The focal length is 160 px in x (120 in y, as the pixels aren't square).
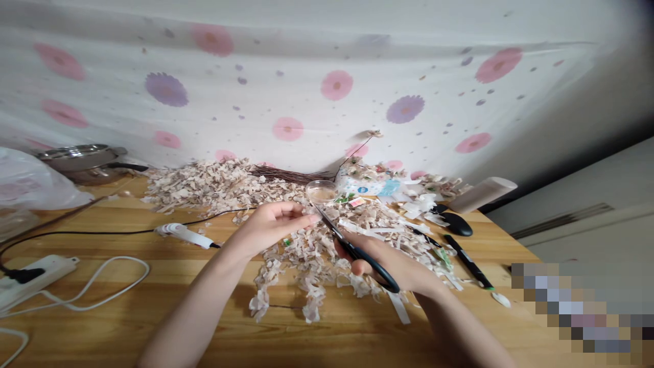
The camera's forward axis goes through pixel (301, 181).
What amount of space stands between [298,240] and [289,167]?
0.341 m

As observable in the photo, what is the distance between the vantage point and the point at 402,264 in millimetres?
191

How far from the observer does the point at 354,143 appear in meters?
0.528

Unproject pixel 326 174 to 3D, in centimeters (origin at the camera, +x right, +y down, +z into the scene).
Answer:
(10.0, -3.6, 63.2)

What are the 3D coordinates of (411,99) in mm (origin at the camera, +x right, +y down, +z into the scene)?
(286, -278, 417)

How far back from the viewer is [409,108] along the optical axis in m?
0.435

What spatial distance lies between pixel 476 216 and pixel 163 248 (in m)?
0.924

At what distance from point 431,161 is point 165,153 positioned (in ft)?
3.155

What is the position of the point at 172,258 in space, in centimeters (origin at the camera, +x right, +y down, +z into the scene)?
(-27.5, 21.9, 34.6)

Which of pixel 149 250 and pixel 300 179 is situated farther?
pixel 300 179

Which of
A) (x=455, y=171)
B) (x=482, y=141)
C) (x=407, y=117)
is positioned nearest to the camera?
(x=407, y=117)

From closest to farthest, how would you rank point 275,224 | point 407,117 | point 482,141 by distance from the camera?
point 275,224 < point 407,117 < point 482,141

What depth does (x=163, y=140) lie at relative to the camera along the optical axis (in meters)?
0.513

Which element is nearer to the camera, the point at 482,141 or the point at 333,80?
the point at 333,80

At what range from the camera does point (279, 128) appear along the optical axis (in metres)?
0.481

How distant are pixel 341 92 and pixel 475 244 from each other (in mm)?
643

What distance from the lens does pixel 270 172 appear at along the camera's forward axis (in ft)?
1.821

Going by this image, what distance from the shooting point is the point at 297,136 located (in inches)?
19.78

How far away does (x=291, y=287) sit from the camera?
0.318 meters

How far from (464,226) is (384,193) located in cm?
24.0

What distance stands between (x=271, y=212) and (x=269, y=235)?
40mm

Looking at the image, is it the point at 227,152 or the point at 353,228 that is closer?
the point at 353,228

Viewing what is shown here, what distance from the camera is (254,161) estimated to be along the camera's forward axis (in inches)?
22.84
